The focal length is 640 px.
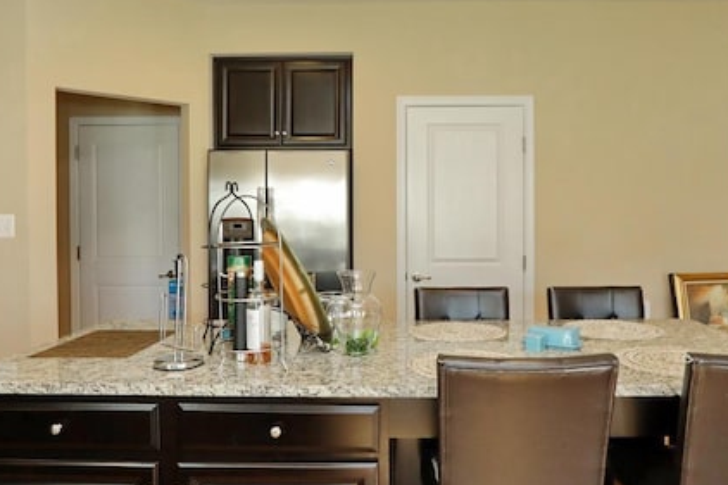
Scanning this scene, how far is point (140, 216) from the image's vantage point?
5059mm

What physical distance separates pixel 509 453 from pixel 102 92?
3.21 m

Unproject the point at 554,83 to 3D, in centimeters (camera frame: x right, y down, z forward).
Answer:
(123, -103, 408)

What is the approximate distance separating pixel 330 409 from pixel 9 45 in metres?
2.91

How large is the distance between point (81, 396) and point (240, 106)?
2.77 m

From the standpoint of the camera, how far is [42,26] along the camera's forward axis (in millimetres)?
3507

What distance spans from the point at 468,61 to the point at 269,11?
132 cm

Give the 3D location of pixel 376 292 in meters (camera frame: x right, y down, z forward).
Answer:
(0.09, 0.32, 4.17)

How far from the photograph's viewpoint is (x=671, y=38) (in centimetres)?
401

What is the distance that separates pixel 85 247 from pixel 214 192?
1.71 meters

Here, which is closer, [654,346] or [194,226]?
[654,346]

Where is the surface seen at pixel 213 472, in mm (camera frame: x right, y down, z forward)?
(-397, 605, 1738)

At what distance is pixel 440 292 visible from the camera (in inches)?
112

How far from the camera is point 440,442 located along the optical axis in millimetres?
1580

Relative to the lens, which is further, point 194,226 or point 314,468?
point 194,226

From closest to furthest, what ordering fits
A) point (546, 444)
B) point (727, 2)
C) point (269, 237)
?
1. point (546, 444)
2. point (269, 237)
3. point (727, 2)

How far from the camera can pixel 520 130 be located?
4.11 metres

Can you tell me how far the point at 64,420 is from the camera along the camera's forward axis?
1.75 metres

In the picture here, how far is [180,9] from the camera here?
4055mm

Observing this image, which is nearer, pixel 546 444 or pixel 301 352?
pixel 546 444

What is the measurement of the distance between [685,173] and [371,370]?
3.11 meters

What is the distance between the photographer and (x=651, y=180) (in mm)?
4074

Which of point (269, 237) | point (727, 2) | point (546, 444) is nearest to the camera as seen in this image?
point (546, 444)
